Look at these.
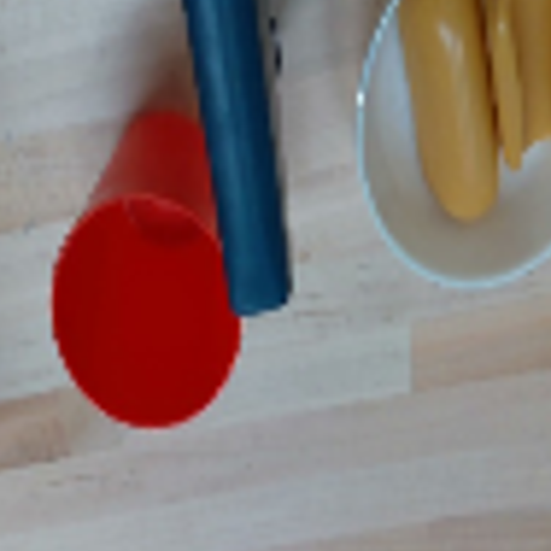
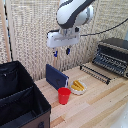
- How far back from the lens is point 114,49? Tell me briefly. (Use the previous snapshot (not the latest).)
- Point 114,49 appears at a camera distance of 31.4 cm.
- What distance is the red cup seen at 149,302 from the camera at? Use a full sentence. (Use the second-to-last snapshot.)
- The red cup seen at 149,302 lies at roughly 31.7 cm from the camera.
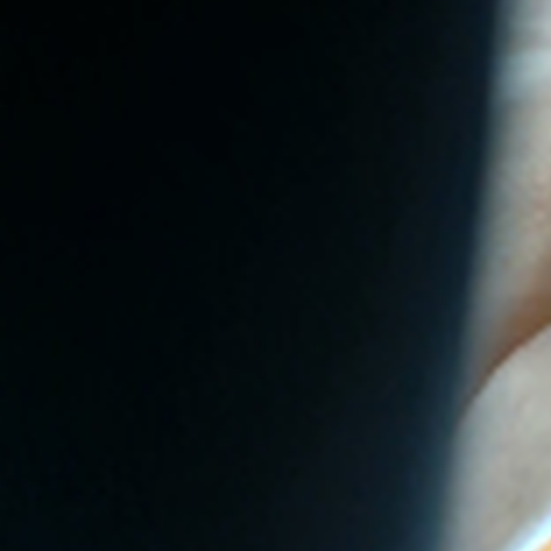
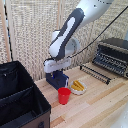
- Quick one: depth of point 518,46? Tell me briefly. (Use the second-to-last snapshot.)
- The camera sees point 518,46 at a depth of 16.1 cm.
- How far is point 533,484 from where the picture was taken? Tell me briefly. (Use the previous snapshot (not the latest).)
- In camera coordinates, point 533,484 has a depth of 15.2 cm.
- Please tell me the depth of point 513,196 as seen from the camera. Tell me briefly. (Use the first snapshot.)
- The camera depth at point 513,196 is 31.8 cm.
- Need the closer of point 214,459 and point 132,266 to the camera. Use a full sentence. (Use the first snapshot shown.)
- Weighing point 214,459 against point 132,266 for camera distance, the nearer is point 132,266.
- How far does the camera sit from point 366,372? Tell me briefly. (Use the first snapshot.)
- The range from the camera to point 366,372 is 37.8 cm.
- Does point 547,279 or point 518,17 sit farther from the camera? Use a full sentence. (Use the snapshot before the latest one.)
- Of point 547,279 and point 518,17, the one farther from the camera is point 547,279.
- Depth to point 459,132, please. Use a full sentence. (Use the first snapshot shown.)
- The distance from the camera to point 459,132 comes out to 29.3 cm.
